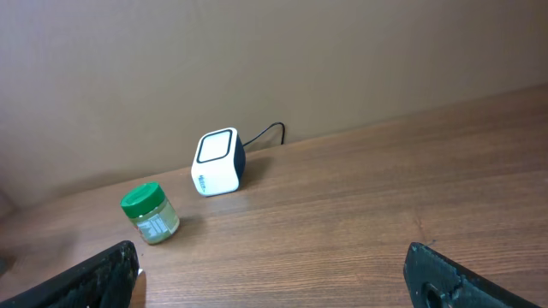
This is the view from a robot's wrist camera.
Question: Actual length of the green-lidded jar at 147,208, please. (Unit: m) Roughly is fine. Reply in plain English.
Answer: Along its longest axis, the green-lidded jar at 147,208 measures 0.10 metres.

